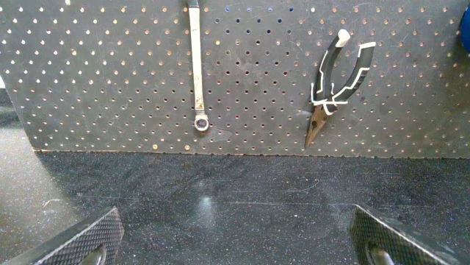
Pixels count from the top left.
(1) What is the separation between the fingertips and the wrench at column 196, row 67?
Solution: 0.254 m
